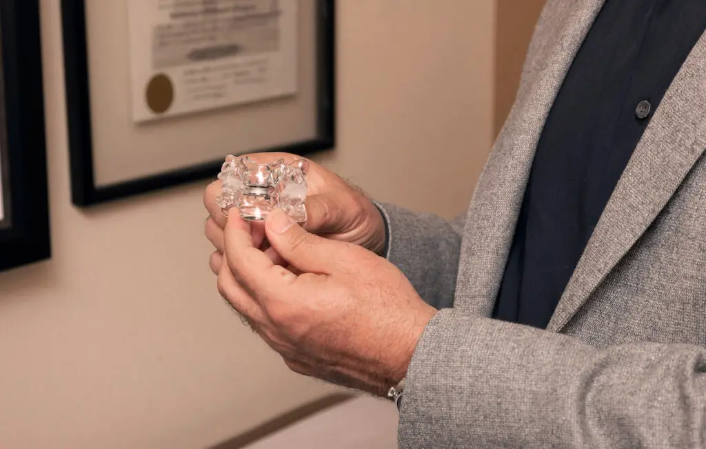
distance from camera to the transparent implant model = 93.3 centimetres
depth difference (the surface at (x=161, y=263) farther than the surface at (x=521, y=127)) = 27.3 centimetres
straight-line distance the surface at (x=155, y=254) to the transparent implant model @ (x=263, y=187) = 44.3 centimetres
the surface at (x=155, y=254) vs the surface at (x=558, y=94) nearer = the surface at (x=558, y=94)
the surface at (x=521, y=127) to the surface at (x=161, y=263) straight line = 45.0 centimetres
